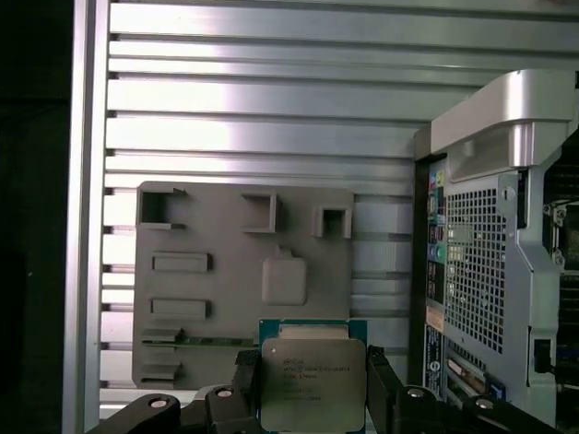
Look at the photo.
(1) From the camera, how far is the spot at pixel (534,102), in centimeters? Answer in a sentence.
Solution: The spot at pixel (534,102) sits 21.2 cm from the camera.
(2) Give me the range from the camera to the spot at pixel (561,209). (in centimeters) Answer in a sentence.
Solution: In camera coordinates, the spot at pixel (561,209) has a depth of 36.0 cm.
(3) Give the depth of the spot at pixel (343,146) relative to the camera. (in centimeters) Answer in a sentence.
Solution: In camera coordinates, the spot at pixel (343,146) has a depth of 38.0 cm.
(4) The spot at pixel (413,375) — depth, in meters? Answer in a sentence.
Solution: Looking through the camera, the spot at pixel (413,375) is about 0.364 m away.
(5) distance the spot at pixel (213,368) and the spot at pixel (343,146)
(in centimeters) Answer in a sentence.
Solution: Measured point to point, the spot at pixel (213,368) and the spot at pixel (343,146) are 26.3 cm apart.
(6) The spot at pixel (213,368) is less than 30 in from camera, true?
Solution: yes
